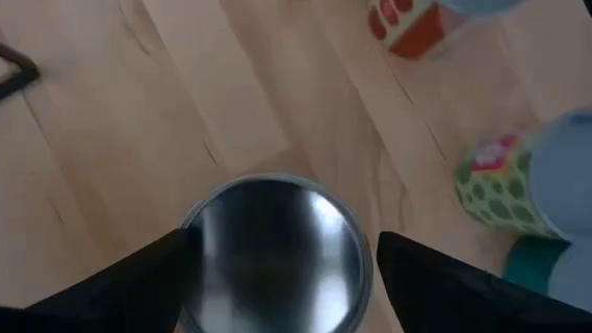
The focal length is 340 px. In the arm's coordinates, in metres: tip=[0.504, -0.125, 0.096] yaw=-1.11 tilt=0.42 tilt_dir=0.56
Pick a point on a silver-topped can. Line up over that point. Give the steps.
Silver-topped can: pixel (277, 271)
Going straight down, the gripper lands at: (292, 248)
Gap right in the picture ~ -0.005 m
Gap up in the picture ~ -0.008 m
Picture right, in the arm's axes = (cos(yaw), sin(yaw)) = (cos(-1.11), sin(-1.11)) = (0.445, -0.896)
Picture up, in the arm's axes = (-sin(yaw), cos(yaw)) = (0.896, 0.445)
Move = gap right * picture right + gap up * picture up = -0.005 * (0.445, -0.896) + (-0.008) * (0.896, 0.445) = (-0.009, 0.001) m
Goal = tip + move = (0.504, -0.125) + (-0.009, 0.001) = (0.495, -0.124) m
Length of the move = sqrt((-0.009)**2 + 0.001**2) = 0.009 m
Lined up already (within 0.02 m)? 0.009 < 0.02, so yes
